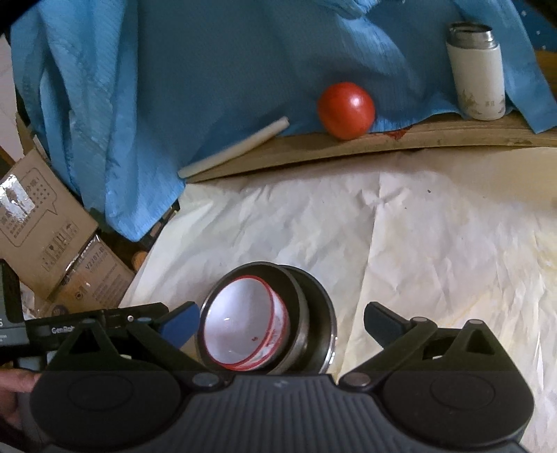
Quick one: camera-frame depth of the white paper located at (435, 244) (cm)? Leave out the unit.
24
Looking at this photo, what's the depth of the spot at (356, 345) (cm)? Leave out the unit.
23
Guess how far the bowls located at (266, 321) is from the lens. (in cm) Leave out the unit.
22
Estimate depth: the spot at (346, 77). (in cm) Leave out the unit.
28
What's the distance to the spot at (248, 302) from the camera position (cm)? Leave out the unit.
25
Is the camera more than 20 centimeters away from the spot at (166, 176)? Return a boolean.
True
